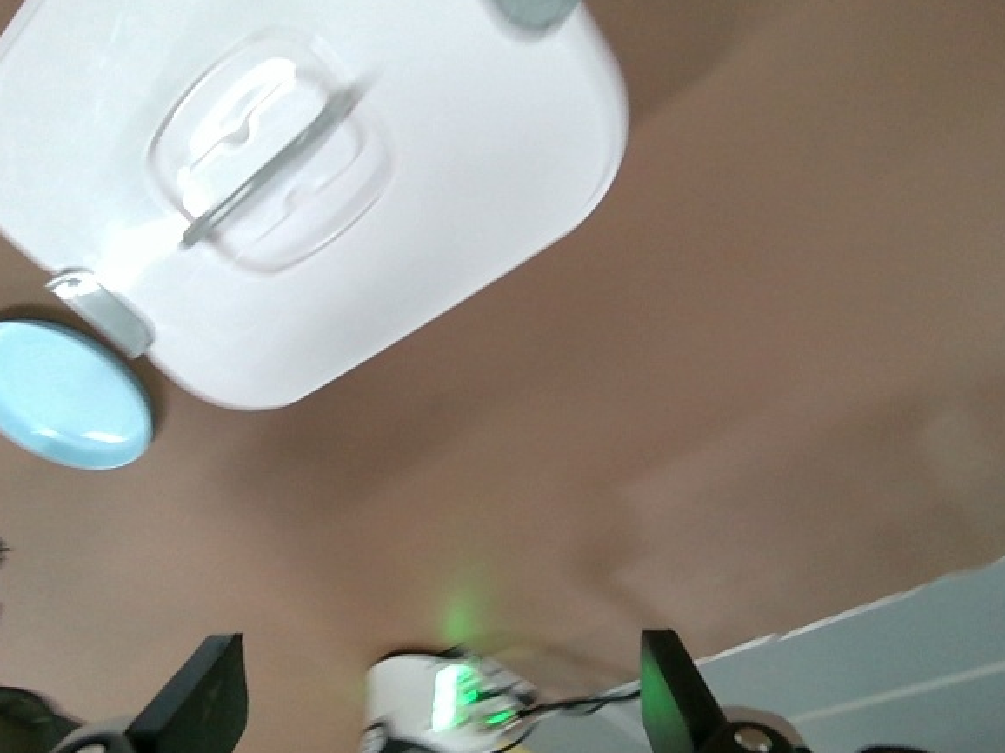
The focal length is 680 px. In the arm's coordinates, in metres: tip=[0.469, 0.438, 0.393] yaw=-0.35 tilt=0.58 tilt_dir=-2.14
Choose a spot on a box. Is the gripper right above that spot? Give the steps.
Box: at (432, 173)
Going straight down, the gripper lands at: (524, 221)
Offset right in the picture ~ -0.048 m
Offset up in the picture ~ 0.025 m
Picture right, in the arm's axes = (cos(yaw), sin(yaw)) = (cos(-0.35), sin(-0.35)) = (0.939, -0.343)
Picture up, in the arm's axes = (-sin(yaw), cos(yaw)) = (0.343, 0.939)
Move = offset right * picture right + offset up * picture up = -0.048 * (0.939, -0.343) + 0.025 * (0.343, 0.939) = (-0.036, 0.040) m
New position = tip + move = (0.469, 0.438) + (-0.036, 0.040) = (0.433, 0.478) m
Length of the move = sqrt((-0.036)**2 + 0.040**2) = 0.054 m
Lined up (within 0.02 m)? 0.054 >= 0.02, so no
